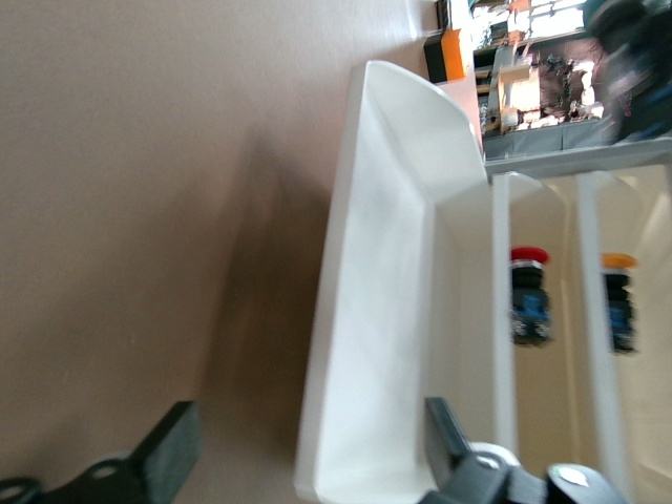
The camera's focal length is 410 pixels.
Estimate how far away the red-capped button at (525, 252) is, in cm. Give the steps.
True size ≈ 2.9 cm
Edges: (512, 251), (548, 256)
Apparent size = √((548 − 512)² + (256 − 251)²) = 36 px
Depth = focal length × true size / apparent size = 410 × 2.9 / 36 = 33.0 cm
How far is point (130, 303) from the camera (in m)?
0.201
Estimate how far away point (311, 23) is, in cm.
37.1
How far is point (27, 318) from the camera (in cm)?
16.1
